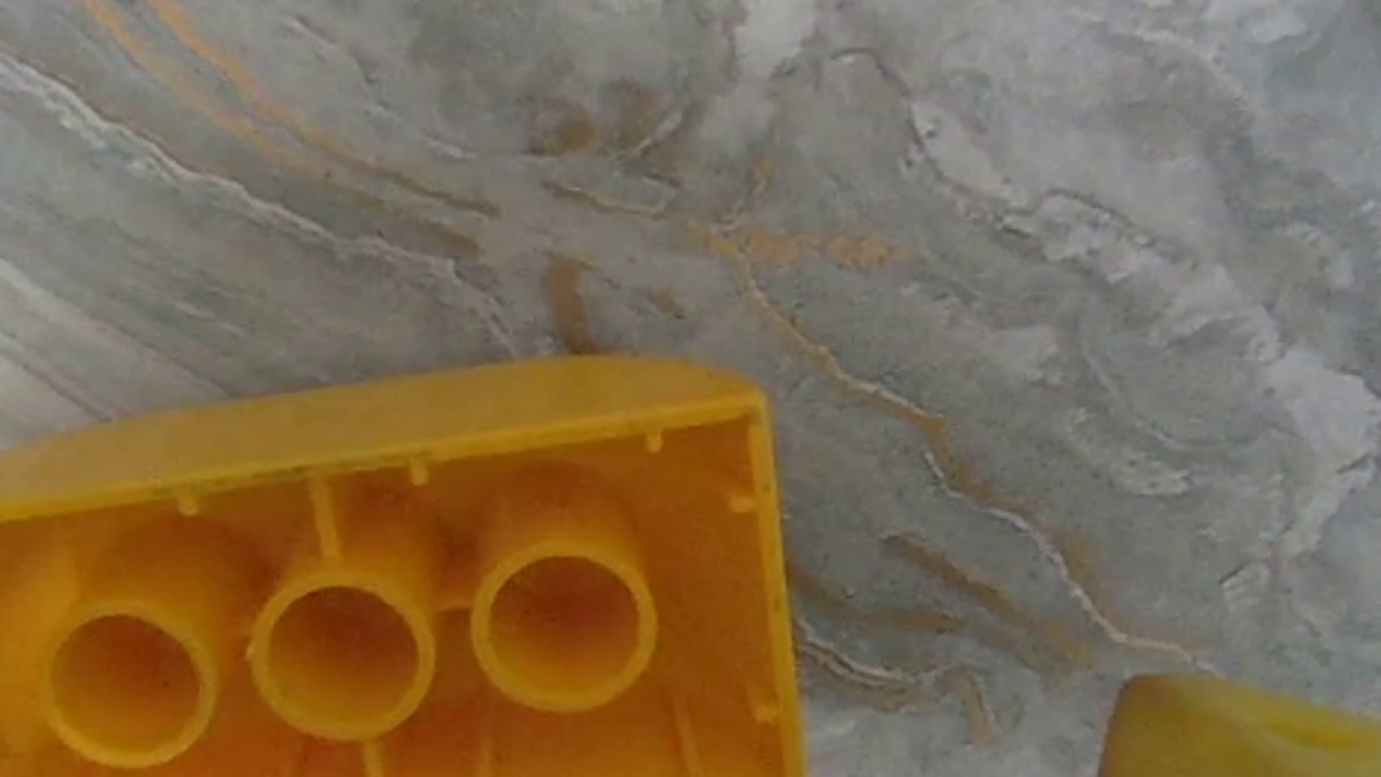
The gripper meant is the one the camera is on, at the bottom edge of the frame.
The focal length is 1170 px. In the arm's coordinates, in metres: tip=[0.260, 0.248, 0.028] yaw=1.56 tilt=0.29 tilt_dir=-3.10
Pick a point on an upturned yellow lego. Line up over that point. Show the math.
Upturned yellow lego: pixel (355, 632)
Going straight down, the gripper lands at: (538, 742)
Offset right in the picture ~ -0.014 m
Offset up in the picture ~ 0.010 m
Picture right, in the arm's axes = (cos(yaw), sin(yaw)) = (cos(1.56), sin(1.56)) = (0.011, 1.000)
Picture up, in the arm's axes = (-sin(yaw), cos(yaw)) = (-1.000, 0.011)
Move = offset right * picture right + offset up * picture up = -0.014 * (0.011, 1.000) + 0.010 * (-1.000, 0.011) = (-0.010, -0.014) m
Target = tip + move = (0.260, 0.248) + (-0.010, -0.014) = (0.250, 0.234) m
Distance to move = sqrt((-0.010)**2 + (-0.014)**2) = 0.017 m
Lined up before the move (within 0.02 m)? 0.017 < 0.02, so yes
